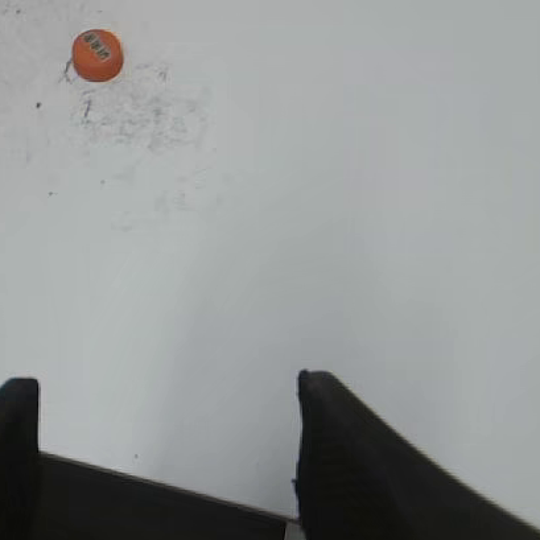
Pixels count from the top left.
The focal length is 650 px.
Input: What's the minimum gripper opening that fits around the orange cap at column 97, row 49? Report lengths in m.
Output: 0.028
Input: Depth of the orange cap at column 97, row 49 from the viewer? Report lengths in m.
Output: 0.376
